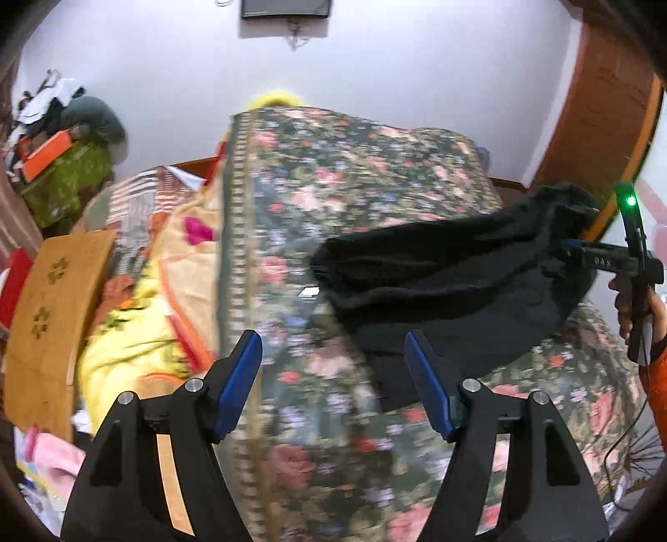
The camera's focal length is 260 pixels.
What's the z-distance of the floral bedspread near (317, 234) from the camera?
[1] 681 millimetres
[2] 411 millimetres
[2]
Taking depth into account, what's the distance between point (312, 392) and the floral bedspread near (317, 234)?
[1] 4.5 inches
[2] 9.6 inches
[2]
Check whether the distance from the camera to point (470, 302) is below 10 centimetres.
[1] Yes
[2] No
[2]
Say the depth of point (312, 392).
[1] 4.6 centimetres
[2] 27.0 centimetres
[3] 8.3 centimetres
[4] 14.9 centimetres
[2]
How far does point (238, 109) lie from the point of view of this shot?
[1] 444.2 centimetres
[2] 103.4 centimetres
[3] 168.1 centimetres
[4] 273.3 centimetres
[2]
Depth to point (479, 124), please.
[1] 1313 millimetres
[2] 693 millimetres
[1]
